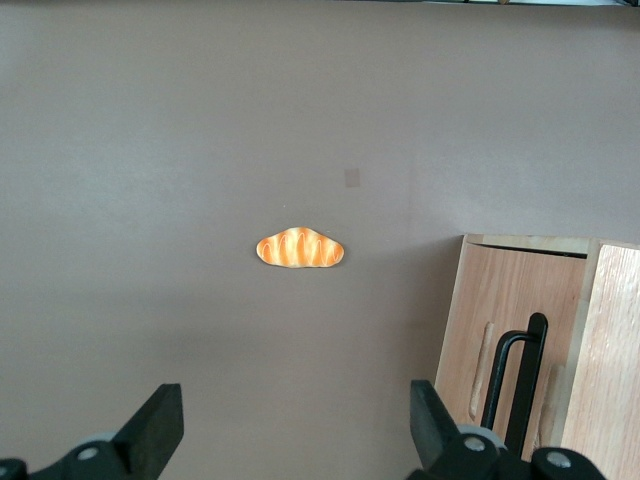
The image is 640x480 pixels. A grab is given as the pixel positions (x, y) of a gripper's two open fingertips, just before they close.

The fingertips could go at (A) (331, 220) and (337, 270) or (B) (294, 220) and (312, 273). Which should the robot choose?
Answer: B

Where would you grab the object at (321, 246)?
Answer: [[301, 221], [301, 272]]

